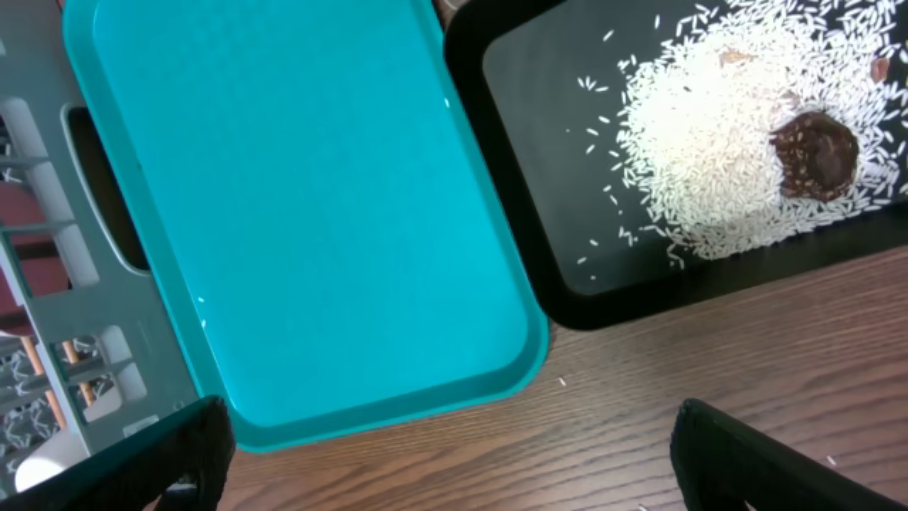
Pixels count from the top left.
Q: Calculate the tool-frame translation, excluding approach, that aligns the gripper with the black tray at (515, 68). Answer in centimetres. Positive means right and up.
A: [3.8, 5.8]
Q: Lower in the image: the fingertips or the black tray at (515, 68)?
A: the fingertips
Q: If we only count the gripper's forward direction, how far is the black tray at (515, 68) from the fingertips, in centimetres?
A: 22.3
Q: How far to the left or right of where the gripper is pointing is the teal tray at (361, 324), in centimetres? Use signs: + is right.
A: -6.7
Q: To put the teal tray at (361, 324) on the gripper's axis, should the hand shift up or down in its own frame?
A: down
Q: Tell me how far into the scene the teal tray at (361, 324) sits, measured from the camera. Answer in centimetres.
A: 33.8
